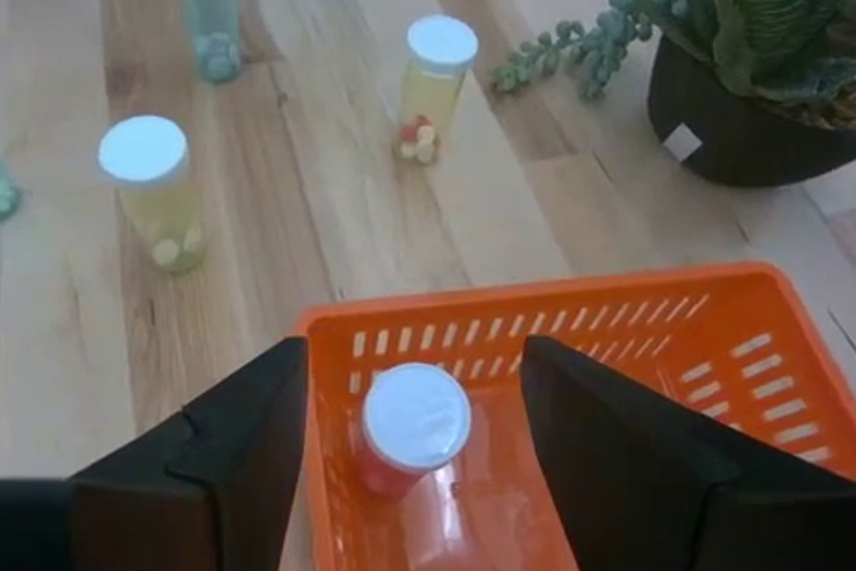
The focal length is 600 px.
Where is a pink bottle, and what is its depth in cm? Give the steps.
Location: (417, 412)
Edges: (364, 430), (469, 430)
Size in the image = 469 - 364 = 105 px
True size ≈ 2.6 cm
Depth = focal length * true size / size in the image = 600 * 2.6 / 105 = 14.9 cm
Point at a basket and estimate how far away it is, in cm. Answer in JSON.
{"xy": [701, 329], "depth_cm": 20.4}
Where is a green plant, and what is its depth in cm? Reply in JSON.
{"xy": [751, 13], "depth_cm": 20.5}
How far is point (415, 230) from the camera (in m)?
0.251
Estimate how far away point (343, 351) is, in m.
0.179
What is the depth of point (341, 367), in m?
0.186
